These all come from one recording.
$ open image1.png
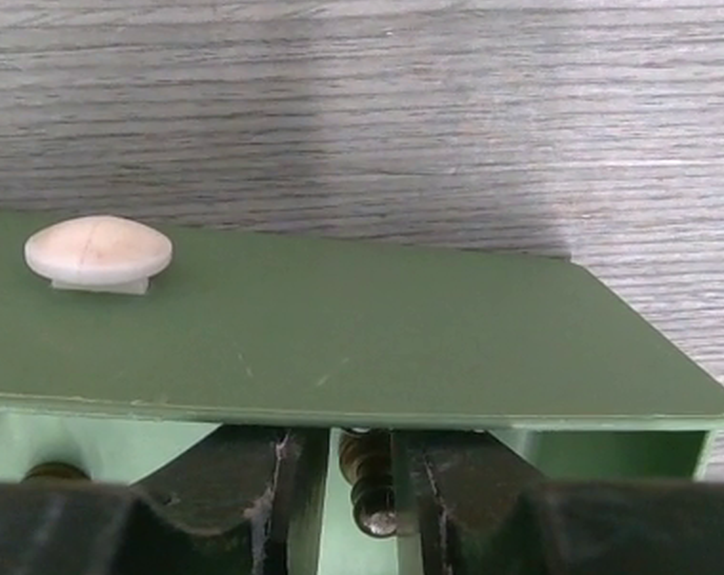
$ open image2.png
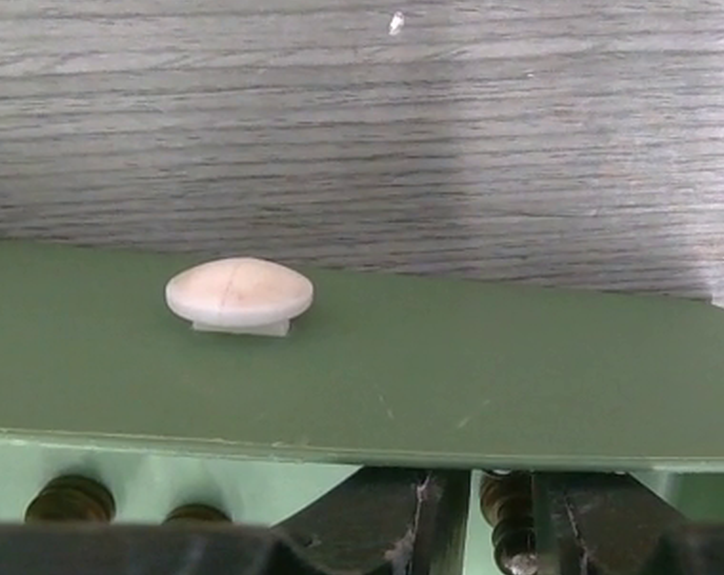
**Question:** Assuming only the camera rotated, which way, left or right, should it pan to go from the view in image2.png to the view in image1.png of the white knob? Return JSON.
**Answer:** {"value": "right"}

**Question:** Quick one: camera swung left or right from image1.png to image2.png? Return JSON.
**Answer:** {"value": "left"}

